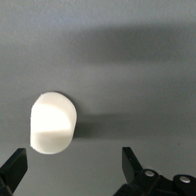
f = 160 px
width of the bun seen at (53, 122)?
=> about 4.5 centimeters
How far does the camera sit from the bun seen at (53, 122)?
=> about 15.8 centimeters
